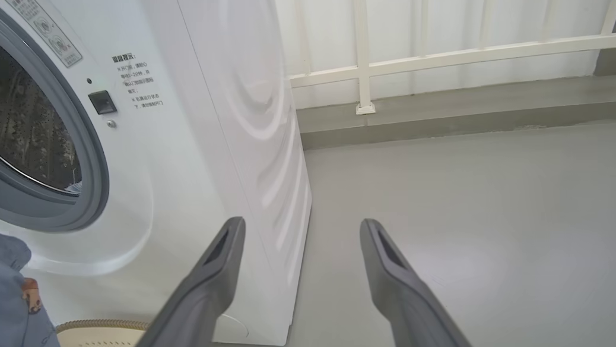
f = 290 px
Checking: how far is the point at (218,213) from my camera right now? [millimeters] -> ~308 mm
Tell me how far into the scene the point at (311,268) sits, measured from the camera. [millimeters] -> ~610 mm
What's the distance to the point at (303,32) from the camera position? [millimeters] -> ~930 mm
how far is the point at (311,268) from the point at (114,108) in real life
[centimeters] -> ~47.3 cm
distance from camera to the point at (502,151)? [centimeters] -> ~83.2 cm
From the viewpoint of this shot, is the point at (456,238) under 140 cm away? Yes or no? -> Yes
